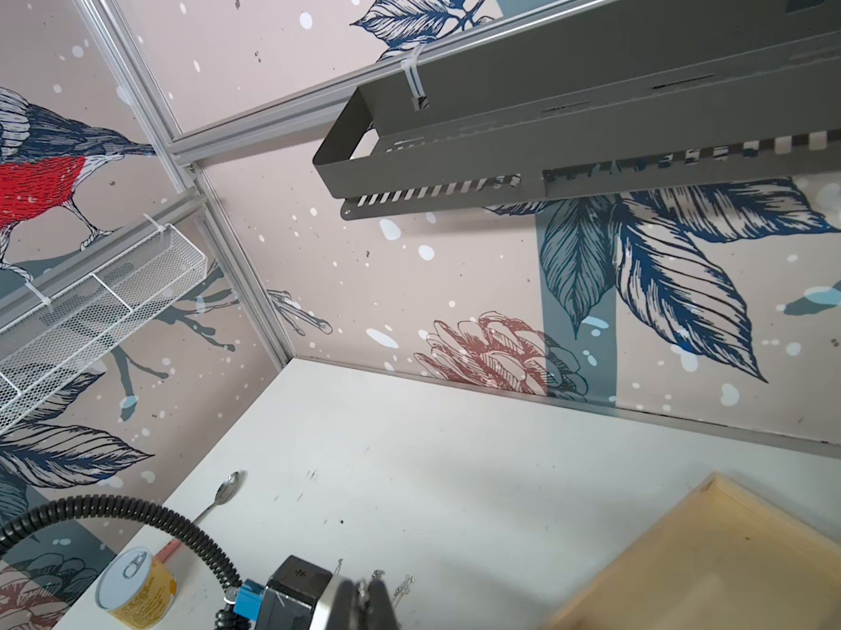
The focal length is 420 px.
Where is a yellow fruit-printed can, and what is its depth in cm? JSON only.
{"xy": [136, 587], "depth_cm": 51.7}
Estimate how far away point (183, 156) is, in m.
0.686
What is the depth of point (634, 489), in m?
0.466
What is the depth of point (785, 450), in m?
0.445
